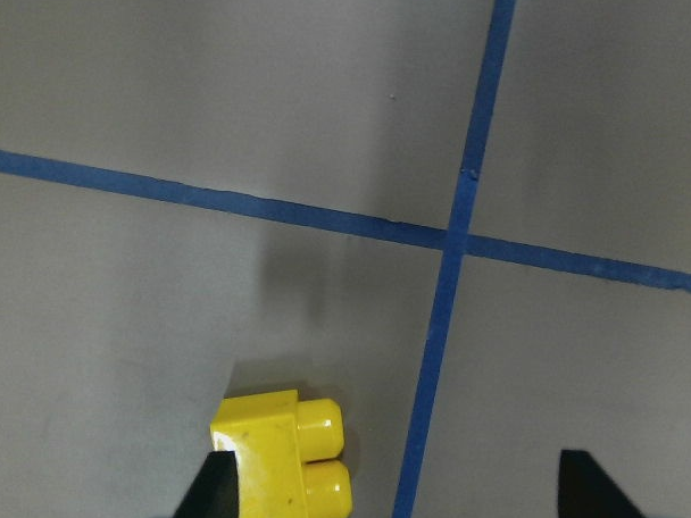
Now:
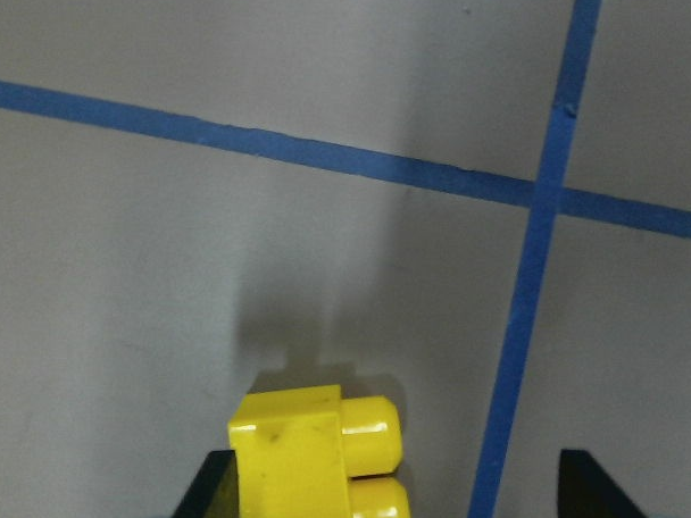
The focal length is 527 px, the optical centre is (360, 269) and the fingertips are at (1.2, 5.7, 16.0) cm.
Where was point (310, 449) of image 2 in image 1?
[273, 442]
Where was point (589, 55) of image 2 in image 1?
[487, 132]
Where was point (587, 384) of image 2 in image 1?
[489, 385]
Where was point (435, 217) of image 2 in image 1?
[370, 258]
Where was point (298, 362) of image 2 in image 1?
[262, 371]
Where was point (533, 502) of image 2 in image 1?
[448, 477]
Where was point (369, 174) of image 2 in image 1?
[318, 225]
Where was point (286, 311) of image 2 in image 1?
[254, 333]
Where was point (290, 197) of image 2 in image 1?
[256, 244]
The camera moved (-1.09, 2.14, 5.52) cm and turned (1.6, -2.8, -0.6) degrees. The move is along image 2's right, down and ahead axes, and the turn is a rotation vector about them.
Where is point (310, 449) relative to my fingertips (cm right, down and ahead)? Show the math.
Same point in image 1: (273, 442)
Lens distortion: small
Without the rotation = (273, 442) rotated by (-1.6, 2.8, 0.6) degrees = (297, 456)
Shift in x = 297 - 310 = -13 px
Pixels from centre = 297 - 360 = -63 px
Depth = (focal length * move right - pixels from centre * move ahead) / shift = (527 * (-1.09) - (-63) * 5.52) / (-13) = (-574.43 - (-347.76)) / (-13) = -226.67 / (-13) = 17.4 cm
Right of the camera = (x - centre x) * depth / focal length = (310 - 360) * 17.4 / 527 = -1.7 cm
Down from the camera = (y - centre y) * depth / focal length = (449 - 269) * 17.4 / 527 = 5.9 cm
Offset = (right, down, depth) - fingertips = (-1.7, 5.9, 17.4) - (1.2, 5.7, 16.0) = (-2.9, 0.2, 1.4) cm
Between the fingers? maybe
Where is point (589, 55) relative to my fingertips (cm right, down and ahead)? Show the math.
Same point in image 1: (487, 132)
Lens distortion: small
Without the rotation = (487, 132) rotated by (-1.6, 2.8, 0.6) degrees = (515, 147)
Shift in y = 147 - 55 = 92 px
Pixels from centre = 147 - 269 = -122 px
Depth = (focal length * move down - pixels from centre * move ahead) / shift = (527 * 2.14 - (-122) * 5.52) / 92 = (1127.78 - (-673.44)) / 92 = 1801.22 / 92 = 19.6 cm
Right of the camera = (x - centre x) * depth / focal length = (589 - 360) * 19.6 / 527 = 8.5 cm
Down from the camera = (y - centre y) * depth / focal length = (55 - 269) * 19.6 / 527 = -8.0 cm
Offset = (right, down, depth) - fingertips = (8.5, -8.0, 19.6) - (1.2, 5.7, 16.0) = (7.3, -13.7, 3.6) cm
Between the fingers? no
